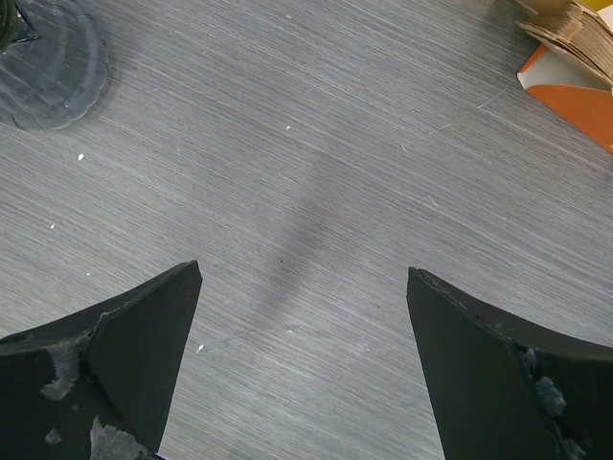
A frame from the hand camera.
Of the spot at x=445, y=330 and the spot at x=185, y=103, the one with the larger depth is the spot at x=185, y=103.
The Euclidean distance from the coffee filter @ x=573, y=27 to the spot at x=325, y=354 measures twenty-seven centimetres.
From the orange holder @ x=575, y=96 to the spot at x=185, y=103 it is twenty-nine centimetres.
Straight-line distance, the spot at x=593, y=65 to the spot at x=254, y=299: twenty-seven centimetres.
